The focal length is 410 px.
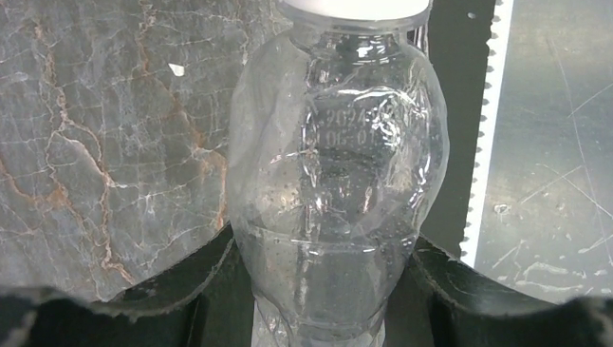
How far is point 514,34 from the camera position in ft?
0.870

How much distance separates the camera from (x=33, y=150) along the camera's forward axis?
222 mm

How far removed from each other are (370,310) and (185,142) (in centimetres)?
17.0

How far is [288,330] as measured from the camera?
0.103 metres

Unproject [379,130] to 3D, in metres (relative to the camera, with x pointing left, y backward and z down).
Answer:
(-0.015, -0.084, -0.009)

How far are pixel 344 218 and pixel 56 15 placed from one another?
20.5cm

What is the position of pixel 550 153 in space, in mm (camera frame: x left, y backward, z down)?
(-179, -290, -14)

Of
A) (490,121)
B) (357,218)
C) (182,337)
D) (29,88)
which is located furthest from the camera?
(490,121)

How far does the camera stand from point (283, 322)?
0.102 metres

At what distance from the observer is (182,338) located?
64mm

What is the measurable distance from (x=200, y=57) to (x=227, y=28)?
0.072 feet

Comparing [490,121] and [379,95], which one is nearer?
[379,95]

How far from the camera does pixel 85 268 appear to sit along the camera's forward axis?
0.241m

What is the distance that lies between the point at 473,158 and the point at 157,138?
0.203m

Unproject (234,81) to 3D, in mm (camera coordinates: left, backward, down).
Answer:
(41, -236, -53)

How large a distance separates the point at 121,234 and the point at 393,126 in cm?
20.5

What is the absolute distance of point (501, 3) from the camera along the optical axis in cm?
25.8

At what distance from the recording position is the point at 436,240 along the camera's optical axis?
0.929 feet

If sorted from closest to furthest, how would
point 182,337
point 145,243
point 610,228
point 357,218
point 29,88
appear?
point 182,337 → point 357,218 → point 29,88 → point 145,243 → point 610,228

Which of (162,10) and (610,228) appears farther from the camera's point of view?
(610,228)

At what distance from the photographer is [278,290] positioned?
0.315ft

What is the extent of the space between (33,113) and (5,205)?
0.170ft

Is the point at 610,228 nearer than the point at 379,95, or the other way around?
the point at 379,95
